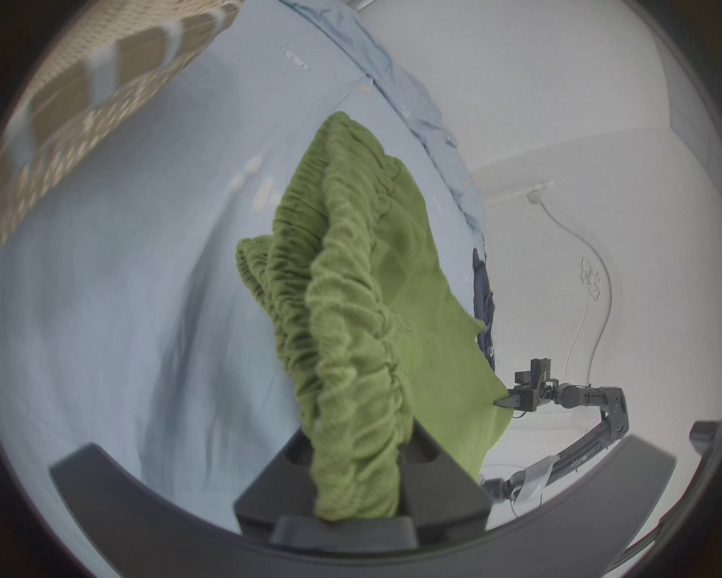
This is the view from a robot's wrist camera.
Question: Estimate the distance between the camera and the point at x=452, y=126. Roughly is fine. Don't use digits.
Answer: one hundred twelve centimetres

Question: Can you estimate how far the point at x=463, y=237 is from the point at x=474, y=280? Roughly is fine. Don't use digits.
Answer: fifteen centimetres

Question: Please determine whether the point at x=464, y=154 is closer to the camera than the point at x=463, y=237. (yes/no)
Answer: no

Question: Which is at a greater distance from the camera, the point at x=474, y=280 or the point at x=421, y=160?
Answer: the point at x=474, y=280

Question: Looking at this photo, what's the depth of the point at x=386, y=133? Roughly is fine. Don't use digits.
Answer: thirty centimetres

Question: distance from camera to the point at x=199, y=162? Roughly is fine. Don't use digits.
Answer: eight centimetres

